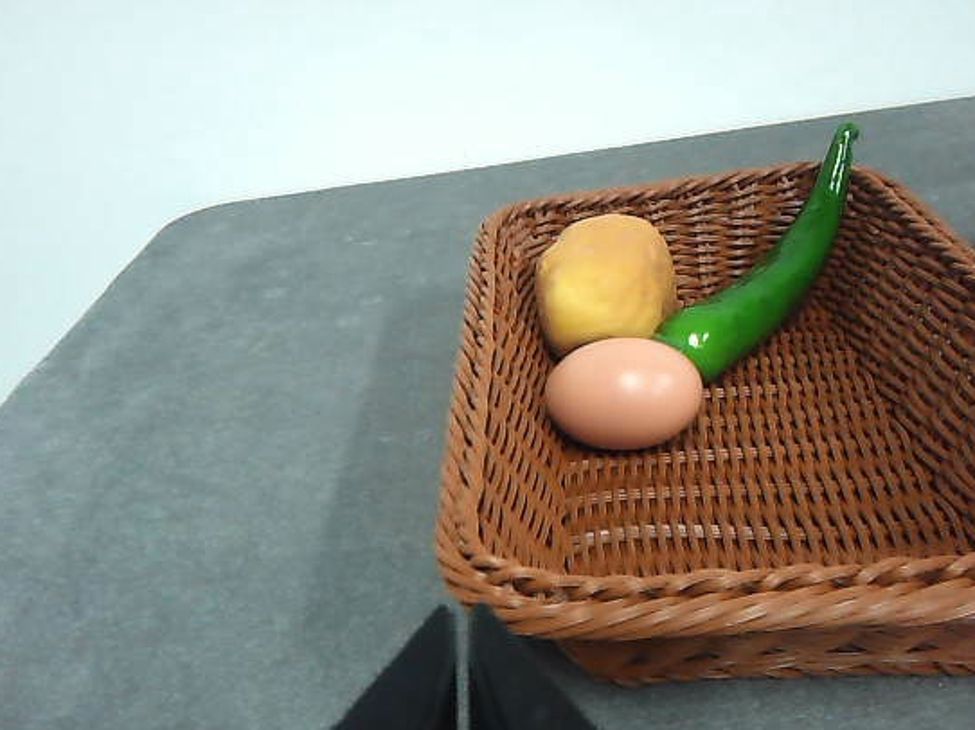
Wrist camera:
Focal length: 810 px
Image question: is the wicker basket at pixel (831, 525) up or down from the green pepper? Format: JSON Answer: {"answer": "down"}
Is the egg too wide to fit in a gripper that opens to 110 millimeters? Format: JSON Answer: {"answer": false}
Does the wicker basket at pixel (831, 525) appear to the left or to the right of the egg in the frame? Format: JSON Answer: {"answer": "right"}
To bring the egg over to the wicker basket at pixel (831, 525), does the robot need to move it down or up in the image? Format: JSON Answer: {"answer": "down"}
